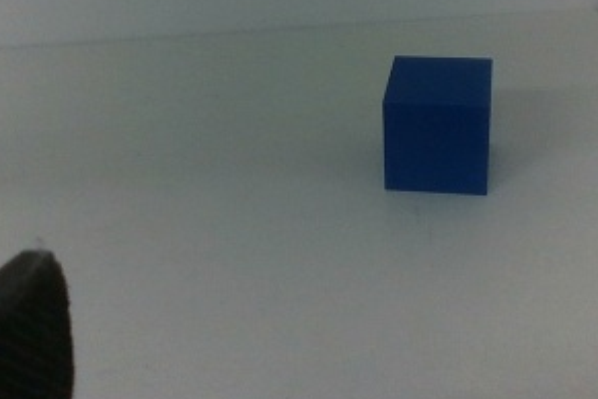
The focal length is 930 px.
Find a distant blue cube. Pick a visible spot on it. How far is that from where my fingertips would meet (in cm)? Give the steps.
Where the fingertips would meet: pixel (345, 329), depth: about 11.9 cm
Distant blue cube: pixel (438, 124), depth: about 44.1 cm
Forward = object depth - fingertip depth = 44.1 - 11.9 = 32.2 cm
Right of the fingertips: about 6.4 cm
Down from the fingertips: about -1.0 cm
Distance = sqrt(forward^2 + right^2 + down^2) = sqrt(32.2^2 + 6.4^2 + (-1.0)^2) = 32.8 cm
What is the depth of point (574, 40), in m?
0.615
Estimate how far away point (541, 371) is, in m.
0.350
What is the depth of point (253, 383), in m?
0.353
